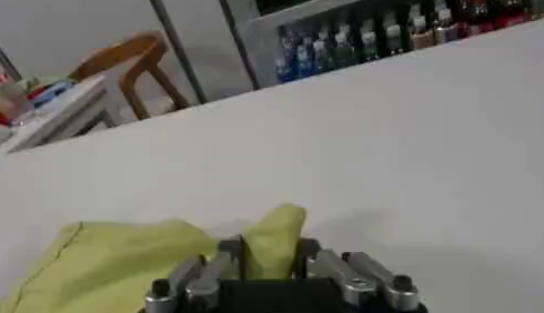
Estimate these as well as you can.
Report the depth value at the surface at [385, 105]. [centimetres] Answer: The surface at [385, 105] sits about 36.0 centimetres away.
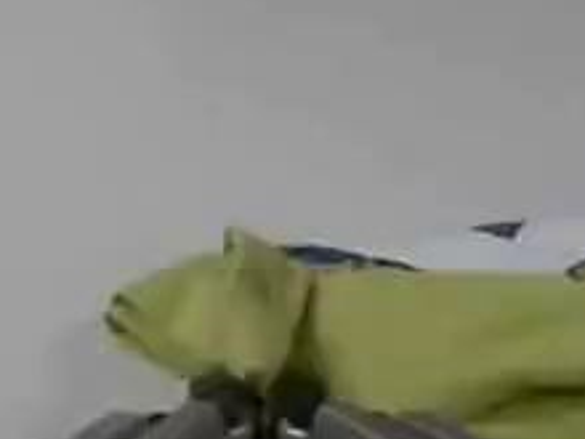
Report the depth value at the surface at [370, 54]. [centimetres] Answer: The surface at [370, 54] sits about 41.9 centimetres away.
